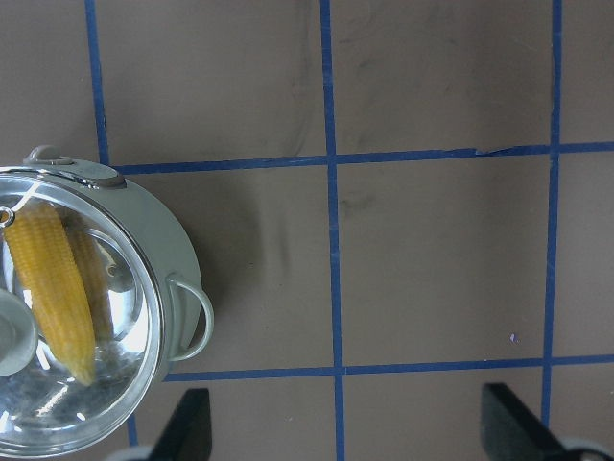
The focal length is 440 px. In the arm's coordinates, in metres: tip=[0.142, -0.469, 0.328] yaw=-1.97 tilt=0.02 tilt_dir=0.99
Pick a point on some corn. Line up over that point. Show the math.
Corn: at (39, 247)
Going straight down, the gripper lands at: (328, 257)
Offset right in the image ≈ -0.257 m
Offset up in the image ≈ 0.027 m
Image right, in the arm's axes = (cos(yaw), sin(yaw)) = (cos(-1.97), sin(-1.97)) = (-0.389, -0.921)
Image up, in the arm's axes = (-sin(yaw), cos(yaw)) = (0.921, -0.389)
Move = offset right * image right + offset up * image up = -0.257 * (-0.389, -0.921) + 0.027 * (0.921, -0.389) = (0.125, 0.226) m
Goal = tip + move = (0.142, -0.469) + (0.125, 0.226) = (0.267, -0.243) m
Distance to move = sqrt(0.125^2 + 0.226^2) = 0.258 m
Already lined up (within 0.02 m)? 0.258 >= 0.02, so no
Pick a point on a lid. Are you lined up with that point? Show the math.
Lid: at (80, 372)
Going straight down, the gripper lands at: (328, 257)
Offset right in the image ≈ -0.224 m
Offset up in the image ≈ -0.084 m
Image right, in the arm's axes = (cos(yaw), sin(yaw)) = (cos(-1.97), sin(-1.97)) = (-0.389, -0.921)
Image up, in the arm's axes = (-sin(yaw), cos(yaw)) = (0.921, -0.389)
Move = offset right * image right + offset up * image up = -0.224 * (-0.389, -0.921) + (-0.084) * (0.921, -0.389) = (0.010, 0.239) m
Goal = tip + move = (0.142, -0.469) + (0.010, 0.239) = (0.152, -0.230) m
Distance to move = sqrt(0.010^2 + 0.239^2) = 0.239 m
Lined up (within 0.02 m)? 0.239 >= 0.02, so no
